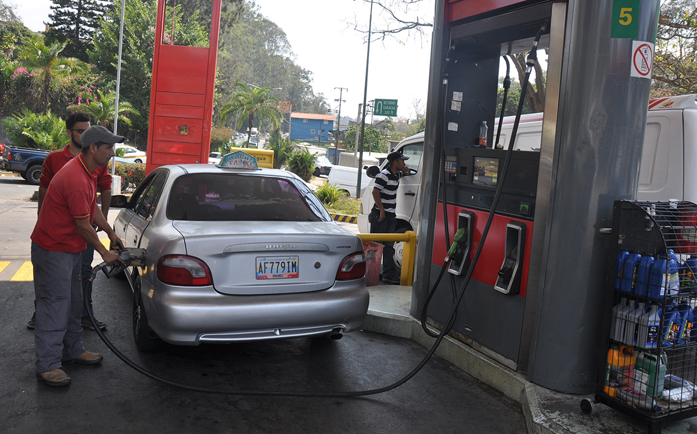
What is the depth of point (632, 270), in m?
3.322
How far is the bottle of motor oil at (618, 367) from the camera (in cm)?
336.7
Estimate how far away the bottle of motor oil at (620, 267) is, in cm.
339.8
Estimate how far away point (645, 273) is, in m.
3.230
